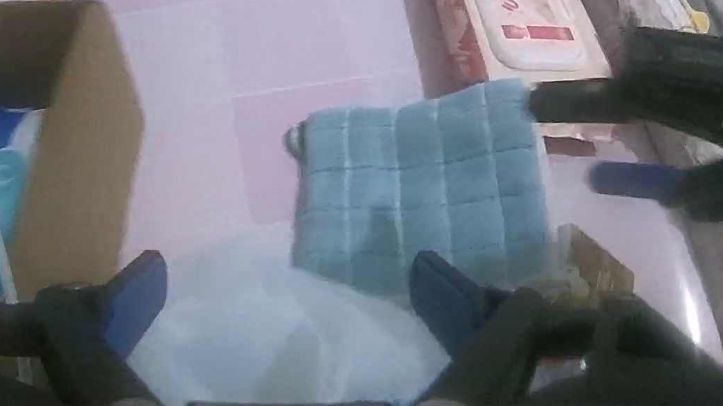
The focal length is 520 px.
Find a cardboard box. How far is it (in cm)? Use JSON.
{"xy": [94, 124], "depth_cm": 24.9}
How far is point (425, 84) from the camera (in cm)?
36.4
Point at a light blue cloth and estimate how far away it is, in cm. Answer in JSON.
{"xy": [444, 174], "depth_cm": 28.8}
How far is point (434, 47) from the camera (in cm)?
38.3
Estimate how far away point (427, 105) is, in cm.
31.0
